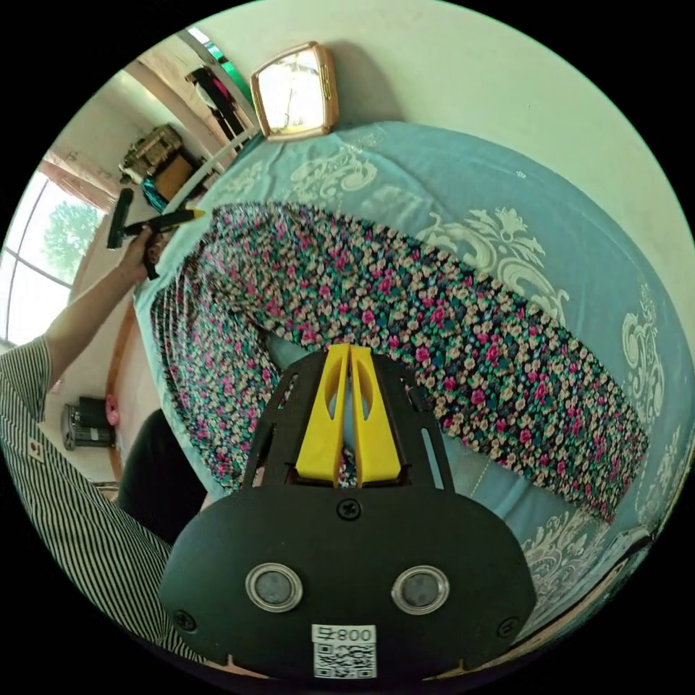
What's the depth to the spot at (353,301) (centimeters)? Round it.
Its depth is about 22 cm.
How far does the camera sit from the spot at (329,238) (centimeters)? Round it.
Roughly 26 cm.
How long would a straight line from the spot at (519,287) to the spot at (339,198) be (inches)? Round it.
It comes to 12 in.
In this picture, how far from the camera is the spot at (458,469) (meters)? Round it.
About 0.16 m.
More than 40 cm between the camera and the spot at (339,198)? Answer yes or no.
no
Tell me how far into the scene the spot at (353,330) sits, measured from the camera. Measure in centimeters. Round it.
22 cm, roughly.
